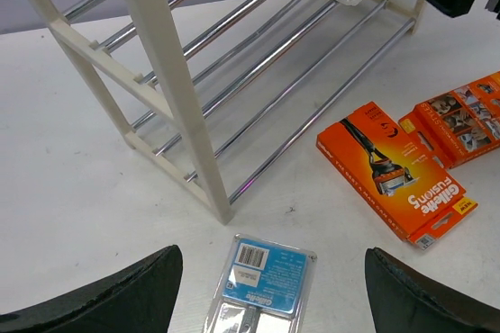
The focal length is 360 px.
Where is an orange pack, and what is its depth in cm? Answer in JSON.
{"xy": [391, 171], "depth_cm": 44.2}
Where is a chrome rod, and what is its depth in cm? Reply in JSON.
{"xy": [385, 48], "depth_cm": 55.1}
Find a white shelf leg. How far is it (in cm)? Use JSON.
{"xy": [149, 9], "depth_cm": 17.4}
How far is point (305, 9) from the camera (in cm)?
59.3
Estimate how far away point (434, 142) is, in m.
0.473
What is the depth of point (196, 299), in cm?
40.0
